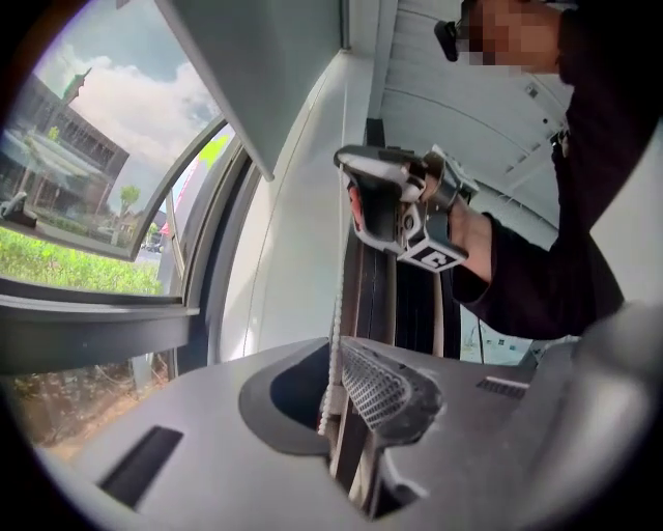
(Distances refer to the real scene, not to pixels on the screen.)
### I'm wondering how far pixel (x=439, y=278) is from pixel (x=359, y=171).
It comes to 46.3cm.

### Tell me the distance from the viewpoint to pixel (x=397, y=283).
The depth is 46.0cm.

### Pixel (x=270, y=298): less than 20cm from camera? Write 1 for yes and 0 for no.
0

